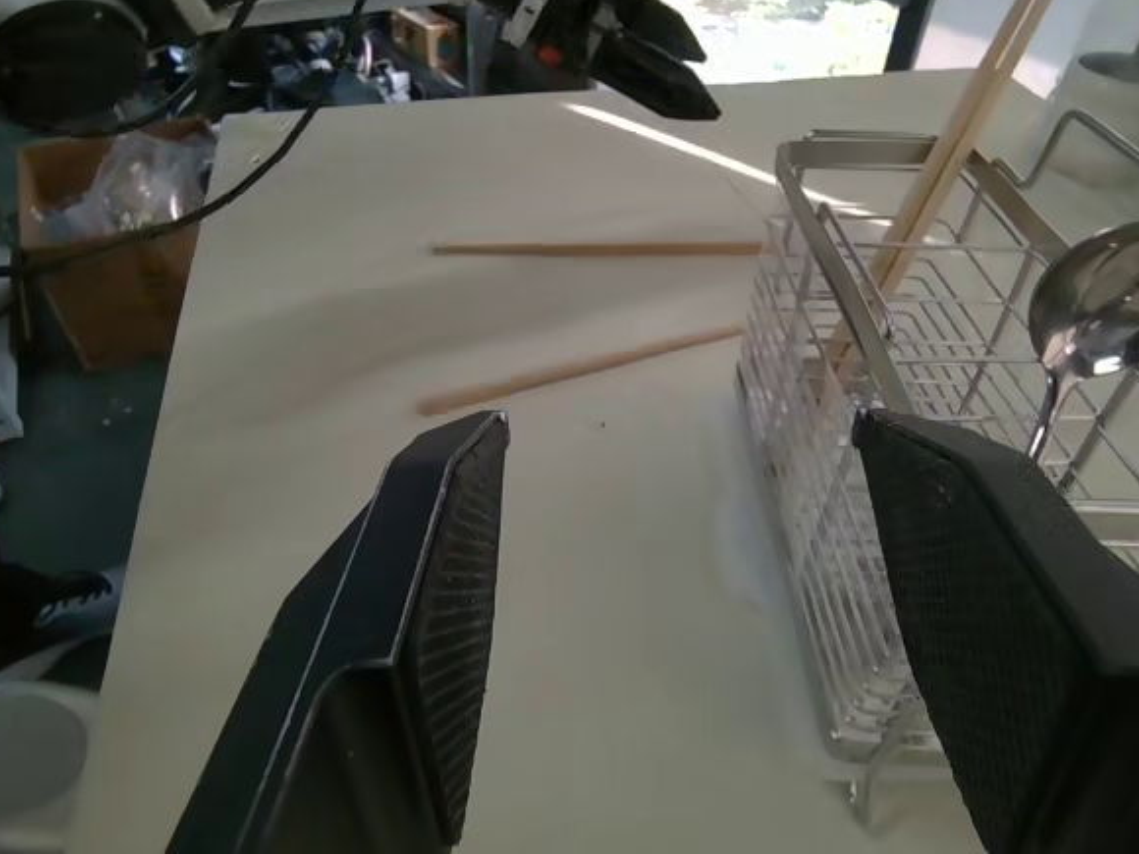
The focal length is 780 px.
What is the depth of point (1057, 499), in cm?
7.0
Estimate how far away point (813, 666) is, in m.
0.287
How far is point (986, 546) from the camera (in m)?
0.068
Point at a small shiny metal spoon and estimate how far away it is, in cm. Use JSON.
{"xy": [1116, 303], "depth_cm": 21.0}
